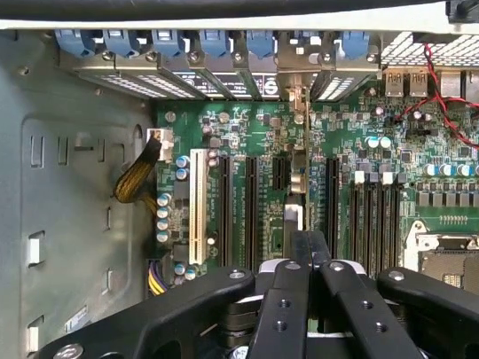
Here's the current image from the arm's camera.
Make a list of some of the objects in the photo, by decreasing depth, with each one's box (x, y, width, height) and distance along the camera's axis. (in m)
1. black RAM slot: [245, 157, 15, 114], 0.266 m
2. black RAM slot: [373, 183, 14, 93], 0.265 m
3. black RAM slot: [363, 186, 12, 90], 0.265 m
4. black RAM slot: [387, 183, 14, 84], 0.265 m
5. black RAM slot: [218, 157, 15, 109], 0.265 m
6. black RAM slot: [325, 159, 14, 100], 0.265 m
7. black RAM slot: [349, 184, 11, 77], 0.261 m
8. white PCI slot: [189, 149, 19, 115], 0.258 m
9. blue plastic clip: [246, 31, 28, 28], 0.149 m
10. blue plastic clip: [152, 29, 33, 29], 0.148 m
11. blue plastic clip: [342, 31, 27, 28], 0.148 m
12. blue plastic clip: [200, 30, 29, 27], 0.148 m
13. blue plastic clip: [103, 29, 37, 29], 0.147 m
14. blue plastic clip: [55, 29, 41, 28], 0.146 m

